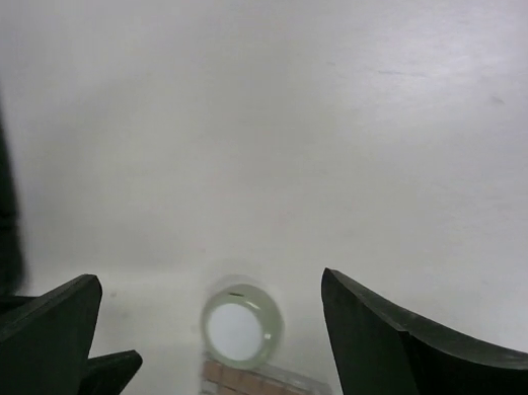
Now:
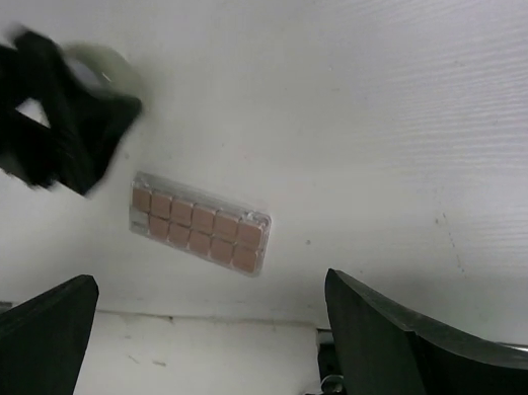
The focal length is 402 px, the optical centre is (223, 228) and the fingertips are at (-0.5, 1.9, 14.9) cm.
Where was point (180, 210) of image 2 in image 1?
[249, 382]
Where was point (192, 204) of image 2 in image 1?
[260, 378]
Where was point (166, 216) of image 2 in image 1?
[235, 387]
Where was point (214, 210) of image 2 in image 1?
[281, 384]
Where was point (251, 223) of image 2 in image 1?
out of view
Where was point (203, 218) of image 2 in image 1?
[270, 391]
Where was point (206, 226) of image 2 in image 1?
out of view
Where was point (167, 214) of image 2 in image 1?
[237, 385]
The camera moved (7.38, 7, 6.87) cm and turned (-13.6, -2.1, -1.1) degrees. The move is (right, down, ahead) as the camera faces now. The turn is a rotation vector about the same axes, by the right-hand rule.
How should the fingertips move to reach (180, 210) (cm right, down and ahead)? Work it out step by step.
Same point in image 1: (249, 382)
Lens distortion: small
Corrected for the turn = (249, 382) rotated by (13.6, 2.1, 1.1) degrees = (260, 281)
Shift in x = 260 - 180 = 80 px
Pixels from centre = 260 - 223 = 37 px
Depth = (focal length * move right - pixels from centre * move ahead) / shift = (402 * 7.38 - 37 * 6.87) / 80 = (2966.76 - 254.19) / 80 = 2712.57 / 80 = 33.9 cm
Right of the camera = (x - centre x) * depth / focal length = (180 - 223) * 33.9 / 402 = -3.6 cm
Down from the camera = (y - centre y) * depth / focal length = (210 - 228) * 33.9 / 402 = -1.5 cm
Offset = (right, down, depth) - fingertips = (-3.6, -1.5, 33.9) - (-0.5, 1.9, 14.9) = (-3.1, -3.4, 19.0) cm
Between the fingers? no
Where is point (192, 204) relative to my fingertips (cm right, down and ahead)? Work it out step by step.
Same point in image 1: (260, 378)
Lens distortion: small
Corrected for the turn = (260, 378) rotated by (13.6, 2.1, 1.1) degrees = (271, 277)
Shift in x = 271 - 192 = 79 px
Pixels from centre = 271 - 223 = 48 px
Depth = (focal length * move right - pixels from centre * move ahead) / shift = (402 * 7.38 - 48 * 6.87) / 79 = (2966.76 - 329.76) / 79 = 2637 / 79 = 33.4 cm
Right of the camera = (x - centre x) * depth / focal length = (192 - 223) * 33.4 / 402 = -2.6 cm
Down from the camera = (y - centre y) * depth / focal length = (204 - 228) * 33.4 / 402 = -2.0 cm
Offset = (right, down, depth) - fingertips = (-2.6, -2.0, 33.4) - (-0.5, 1.9, 14.9) = (-2.1, -3.9, 18.5) cm
Between the fingers? no
